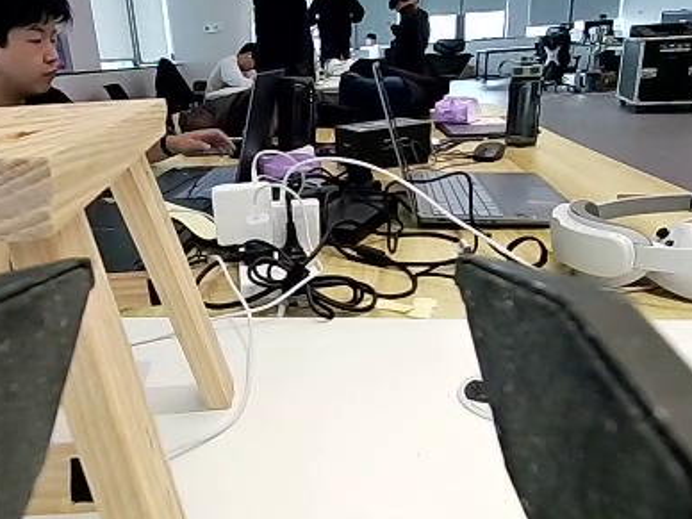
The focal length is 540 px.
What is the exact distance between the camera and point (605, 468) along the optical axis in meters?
0.066

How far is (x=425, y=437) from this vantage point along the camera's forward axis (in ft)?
1.275

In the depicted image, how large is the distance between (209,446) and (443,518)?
158mm

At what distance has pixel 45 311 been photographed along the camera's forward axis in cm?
7.9

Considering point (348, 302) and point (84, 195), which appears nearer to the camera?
point (84, 195)

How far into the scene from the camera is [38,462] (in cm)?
7.9

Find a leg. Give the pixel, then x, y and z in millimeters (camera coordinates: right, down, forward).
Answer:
(123, 455), at (-77, 68, 181)

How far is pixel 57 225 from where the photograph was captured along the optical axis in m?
0.145

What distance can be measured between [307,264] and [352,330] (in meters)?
0.124

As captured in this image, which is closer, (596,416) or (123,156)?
(596,416)

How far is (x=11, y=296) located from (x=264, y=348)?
43.4 centimetres

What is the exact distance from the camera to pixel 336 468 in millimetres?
359

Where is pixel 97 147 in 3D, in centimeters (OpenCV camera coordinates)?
(-8.7, -3.9, 17.9)

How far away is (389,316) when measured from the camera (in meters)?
0.570

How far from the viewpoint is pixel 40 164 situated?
137 millimetres

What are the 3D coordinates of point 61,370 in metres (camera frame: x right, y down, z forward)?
(-0.048, 0.019, 0.086)

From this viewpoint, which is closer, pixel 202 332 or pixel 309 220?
pixel 202 332

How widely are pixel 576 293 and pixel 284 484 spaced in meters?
0.311
